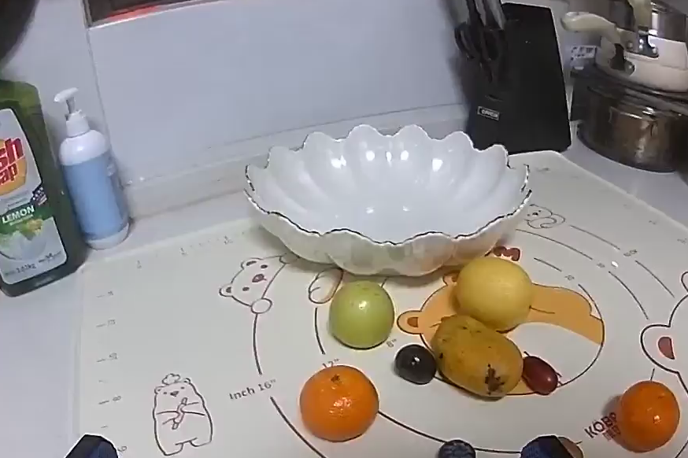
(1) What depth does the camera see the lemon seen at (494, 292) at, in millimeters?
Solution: 337
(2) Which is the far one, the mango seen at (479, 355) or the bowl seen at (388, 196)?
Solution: bowl
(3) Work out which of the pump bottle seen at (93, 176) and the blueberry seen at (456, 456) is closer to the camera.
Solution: blueberry
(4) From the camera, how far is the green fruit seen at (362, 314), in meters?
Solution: 0.340
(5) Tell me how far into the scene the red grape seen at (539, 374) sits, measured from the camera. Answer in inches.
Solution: 11.9
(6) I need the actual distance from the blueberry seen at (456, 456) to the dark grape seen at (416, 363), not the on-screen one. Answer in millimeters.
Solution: 75
